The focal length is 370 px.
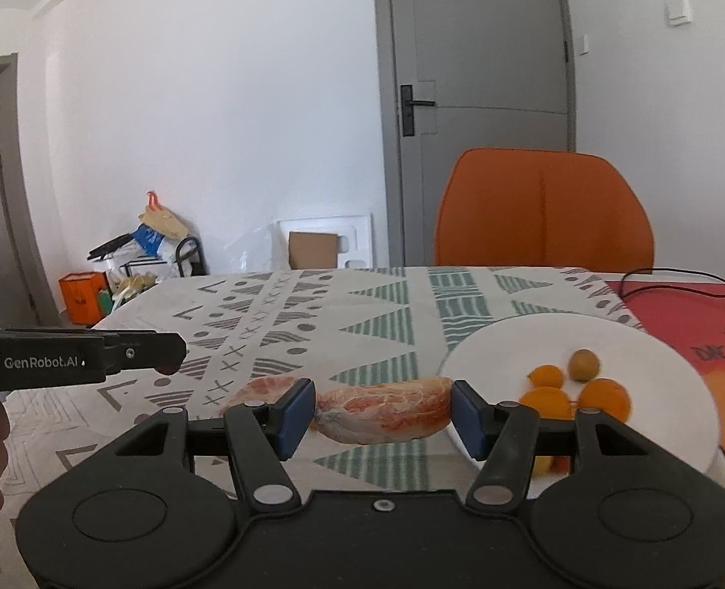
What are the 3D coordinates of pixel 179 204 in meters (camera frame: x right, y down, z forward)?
(-0.991, -0.482, 1.808)

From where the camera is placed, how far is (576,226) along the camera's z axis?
68.7cm

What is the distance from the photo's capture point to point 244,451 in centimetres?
7.1

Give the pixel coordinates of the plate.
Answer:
[675,367]

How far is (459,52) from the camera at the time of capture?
4.409ft

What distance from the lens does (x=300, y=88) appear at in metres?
1.51

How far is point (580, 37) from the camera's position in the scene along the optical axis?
1.13 meters

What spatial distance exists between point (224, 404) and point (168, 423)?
225 millimetres

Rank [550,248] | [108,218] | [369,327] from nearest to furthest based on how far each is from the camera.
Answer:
[369,327] → [550,248] → [108,218]

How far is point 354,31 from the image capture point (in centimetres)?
136.7

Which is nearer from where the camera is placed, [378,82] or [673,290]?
[673,290]

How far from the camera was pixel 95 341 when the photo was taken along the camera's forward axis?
12.4cm

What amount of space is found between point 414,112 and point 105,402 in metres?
1.57

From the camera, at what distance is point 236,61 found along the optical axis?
147.4cm

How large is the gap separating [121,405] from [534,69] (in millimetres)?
1799

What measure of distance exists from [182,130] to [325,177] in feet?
2.68

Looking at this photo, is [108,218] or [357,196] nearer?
[357,196]

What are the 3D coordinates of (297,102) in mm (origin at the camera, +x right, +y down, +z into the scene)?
(-305, -872, 1538)
